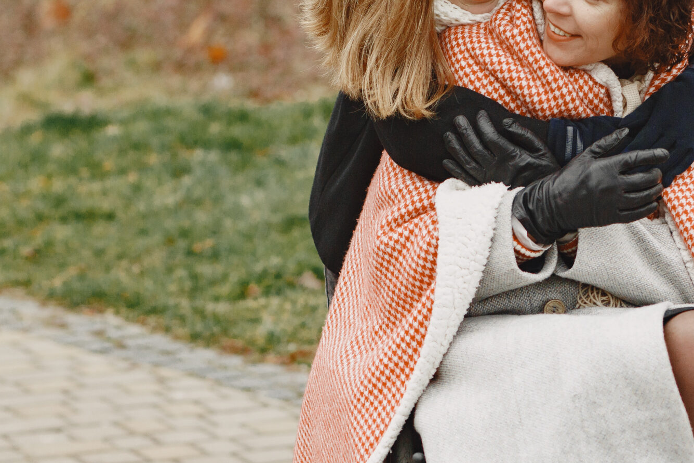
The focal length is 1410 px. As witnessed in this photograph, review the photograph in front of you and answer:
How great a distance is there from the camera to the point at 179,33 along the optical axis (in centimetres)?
1177

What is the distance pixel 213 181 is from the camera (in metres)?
7.67

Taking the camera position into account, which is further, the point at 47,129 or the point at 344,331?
the point at 47,129

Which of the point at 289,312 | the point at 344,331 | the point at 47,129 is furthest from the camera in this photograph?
the point at 47,129

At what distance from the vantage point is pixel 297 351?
5.54 metres

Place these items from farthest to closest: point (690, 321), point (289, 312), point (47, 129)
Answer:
point (47, 129)
point (289, 312)
point (690, 321)

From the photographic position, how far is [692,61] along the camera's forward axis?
2402 millimetres

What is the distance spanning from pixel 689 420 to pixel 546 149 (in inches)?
20.8

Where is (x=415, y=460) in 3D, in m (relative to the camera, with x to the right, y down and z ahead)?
(0.11, 0.37, 2.28)

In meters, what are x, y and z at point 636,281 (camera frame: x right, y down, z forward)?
(0.48, 0.08, 2.33)

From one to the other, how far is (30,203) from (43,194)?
136 millimetres

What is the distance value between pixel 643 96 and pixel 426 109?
388 millimetres

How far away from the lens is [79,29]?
1250cm

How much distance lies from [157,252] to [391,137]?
444 centimetres

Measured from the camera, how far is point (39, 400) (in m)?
5.09

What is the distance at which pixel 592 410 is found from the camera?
2.15 meters

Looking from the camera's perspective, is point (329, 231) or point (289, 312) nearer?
point (329, 231)

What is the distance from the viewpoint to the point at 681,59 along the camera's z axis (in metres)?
2.42

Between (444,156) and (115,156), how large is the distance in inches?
244

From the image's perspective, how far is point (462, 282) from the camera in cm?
227

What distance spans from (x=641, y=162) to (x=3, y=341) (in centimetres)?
413

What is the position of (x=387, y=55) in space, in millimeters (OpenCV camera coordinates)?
(70, -307, 2470)
